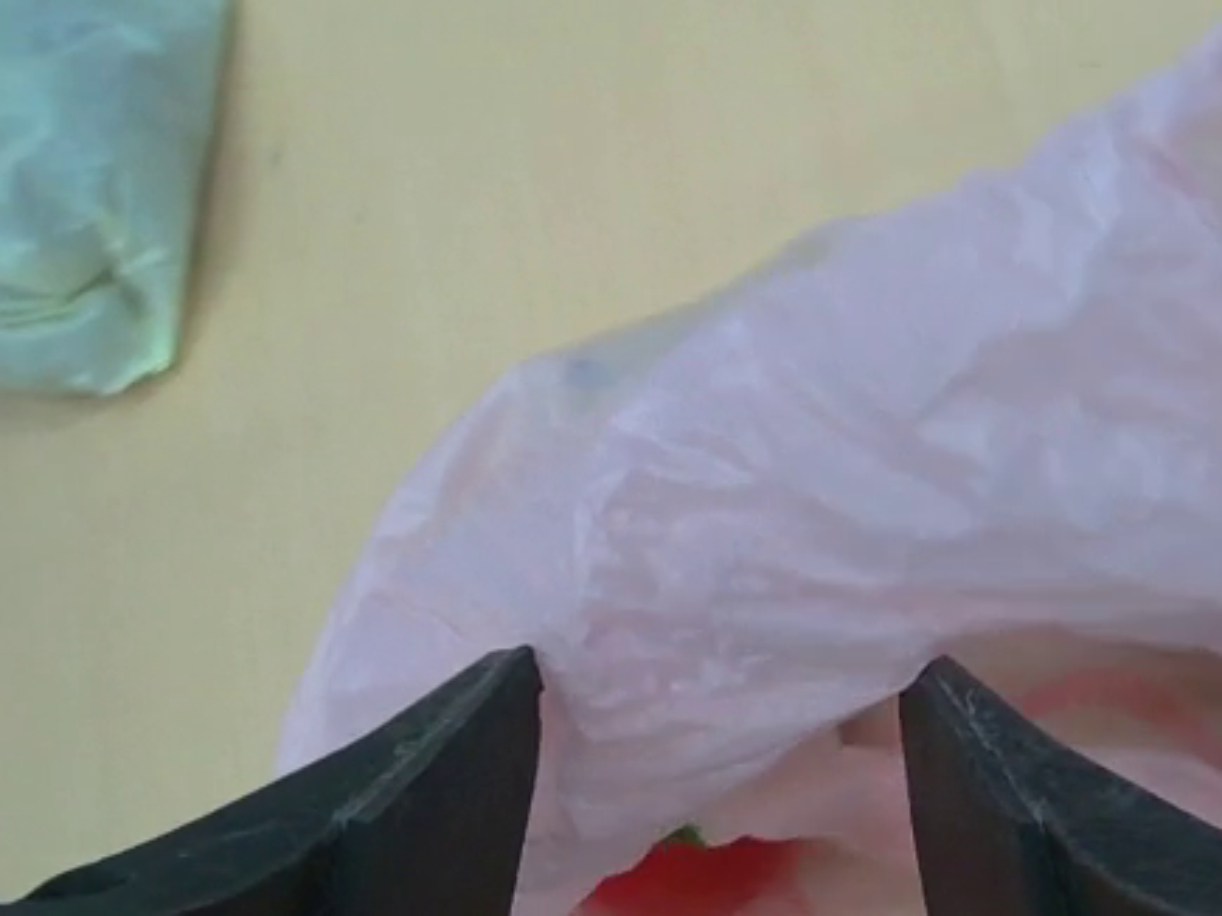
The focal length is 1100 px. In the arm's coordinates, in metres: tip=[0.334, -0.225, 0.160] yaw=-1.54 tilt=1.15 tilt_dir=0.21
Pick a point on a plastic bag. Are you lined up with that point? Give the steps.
Plastic bag: pixel (37, 4)
Where the gripper would land if lowered vertically: (721, 676)
Error right in the picture ~ -0.293 m
Error up in the picture ~ 0.256 m
Picture right, in the arm's axes = (cos(yaw), sin(yaw)) = (cos(-1.54), sin(-1.54)) = (0.031, -1.000)
Picture up, in the arm's axes = (-sin(yaw), cos(yaw)) = (1.000, 0.031)
Move = error right * picture right + error up * picture up = -0.293 * (0.031, -1.000) + 0.256 * (1.000, 0.031) = (0.247, 0.301) m
New position = tip + move = (0.334, -0.225) + (0.247, 0.301) = (0.581, 0.076) m
Length of the move = sqrt(0.247**2 + 0.301**2) = 0.389 m
Lined up (within 0.02 m)? 0.389 >= 0.02, so no
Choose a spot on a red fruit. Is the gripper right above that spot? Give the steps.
Red fruit: pixel (686, 883)
Where the gripper would land if lowered vertically: (721, 676)
Error right in the picture ~ -0.063 m
Error up in the picture ~ -0.036 m
Picture right, in the arm's axes = (cos(yaw), sin(yaw)) = (cos(-1.54), sin(-1.54)) = (0.031, -1.000)
Picture up, in the arm's axes = (-sin(yaw), cos(yaw)) = (1.000, 0.031)
Move = error right * picture right + error up * picture up = -0.063 * (0.031, -1.000) + (-0.036) * (1.000, 0.031) = (-0.038, 0.062) m
New position = tip + move = (0.334, -0.225) + (-0.038, 0.062) = (0.296, -0.163) m
Length of the move = sqrt((-0.038)**2 + 0.062**2) = 0.073 m
Lined up (within 0.02 m)? 0.073 >= 0.02, so no
